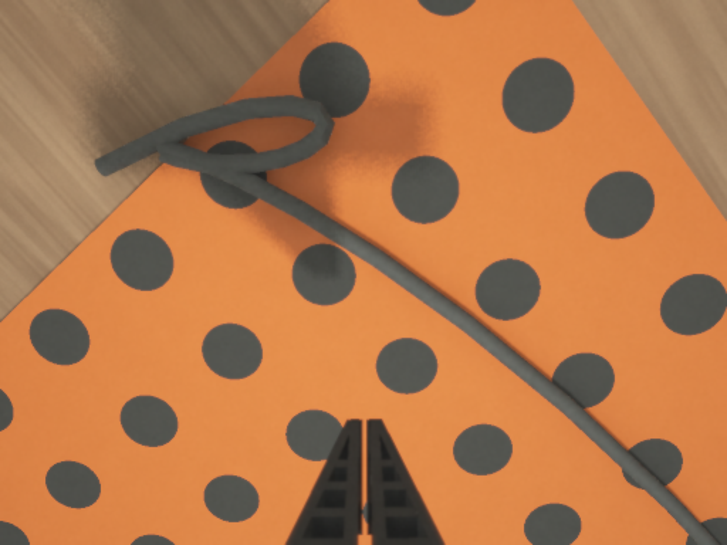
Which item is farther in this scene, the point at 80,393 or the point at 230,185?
the point at 80,393

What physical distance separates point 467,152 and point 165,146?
10.3cm

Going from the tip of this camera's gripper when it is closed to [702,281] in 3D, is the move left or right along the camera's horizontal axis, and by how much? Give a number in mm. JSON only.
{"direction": "right", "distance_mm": 123}

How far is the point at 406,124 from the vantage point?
0.586ft

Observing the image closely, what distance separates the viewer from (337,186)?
0.185 meters

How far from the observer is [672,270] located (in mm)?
189

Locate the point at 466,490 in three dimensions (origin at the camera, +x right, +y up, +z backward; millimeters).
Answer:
(43, -91, -217)

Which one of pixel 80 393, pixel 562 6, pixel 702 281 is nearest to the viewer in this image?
pixel 562 6

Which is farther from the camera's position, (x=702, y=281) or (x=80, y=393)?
(x=80, y=393)

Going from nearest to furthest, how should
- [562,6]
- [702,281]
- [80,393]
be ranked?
[562,6] < [702,281] < [80,393]

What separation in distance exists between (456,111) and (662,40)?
70 millimetres

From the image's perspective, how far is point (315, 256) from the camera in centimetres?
19.3

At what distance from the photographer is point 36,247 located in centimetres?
19.8

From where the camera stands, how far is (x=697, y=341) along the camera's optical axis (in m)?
0.196

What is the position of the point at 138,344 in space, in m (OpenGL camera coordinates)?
(-0.088, -0.028, -0.205)

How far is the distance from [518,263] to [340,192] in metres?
0.070

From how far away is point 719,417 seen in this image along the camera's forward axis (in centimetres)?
20.4

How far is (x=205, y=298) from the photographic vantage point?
0.652 ft

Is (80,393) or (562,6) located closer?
(562,6)

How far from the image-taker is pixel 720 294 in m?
0.191

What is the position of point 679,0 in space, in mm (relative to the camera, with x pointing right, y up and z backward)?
(101, 87, -167)

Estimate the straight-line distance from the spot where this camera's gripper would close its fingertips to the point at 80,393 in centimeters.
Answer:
13.6

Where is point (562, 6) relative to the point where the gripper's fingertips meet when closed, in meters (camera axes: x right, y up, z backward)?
(0.064, 0.128, -0.028)

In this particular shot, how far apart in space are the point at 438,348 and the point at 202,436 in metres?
0.104

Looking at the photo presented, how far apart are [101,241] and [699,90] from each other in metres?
0.216

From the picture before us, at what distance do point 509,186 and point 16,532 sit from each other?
0.257 meters
